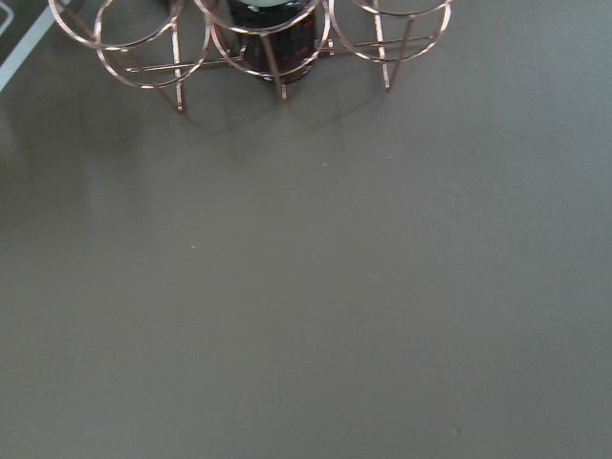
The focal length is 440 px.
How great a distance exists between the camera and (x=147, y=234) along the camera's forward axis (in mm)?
374

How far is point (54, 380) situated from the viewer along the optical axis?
36.6 centimetres

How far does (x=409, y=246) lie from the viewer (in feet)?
1.22

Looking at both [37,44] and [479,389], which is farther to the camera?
[37,44]

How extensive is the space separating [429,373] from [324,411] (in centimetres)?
9.1

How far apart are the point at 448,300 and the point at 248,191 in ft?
0.62

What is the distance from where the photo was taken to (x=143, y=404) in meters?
0.36

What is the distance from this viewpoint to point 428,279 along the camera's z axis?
36.8 centimetres

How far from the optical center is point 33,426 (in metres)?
0.36

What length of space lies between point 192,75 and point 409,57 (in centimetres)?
18.7

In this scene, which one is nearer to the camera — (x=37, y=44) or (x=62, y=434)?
(x=62, y=434)

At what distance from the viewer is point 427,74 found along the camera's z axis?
383 mm

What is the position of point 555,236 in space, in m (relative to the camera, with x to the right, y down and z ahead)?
(0.207, 0.004, 0.370)

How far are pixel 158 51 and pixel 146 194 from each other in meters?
0.13

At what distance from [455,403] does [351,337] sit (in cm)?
9.9

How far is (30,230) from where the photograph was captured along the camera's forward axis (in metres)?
0.38

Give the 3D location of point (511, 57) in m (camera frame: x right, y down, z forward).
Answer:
(0.176, -0.150, 0.383)

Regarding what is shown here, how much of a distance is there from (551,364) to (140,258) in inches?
13.76

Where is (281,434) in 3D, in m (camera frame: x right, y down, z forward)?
(-0.020, 0.164, 0.360)

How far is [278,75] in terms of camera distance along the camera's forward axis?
363 millimetres
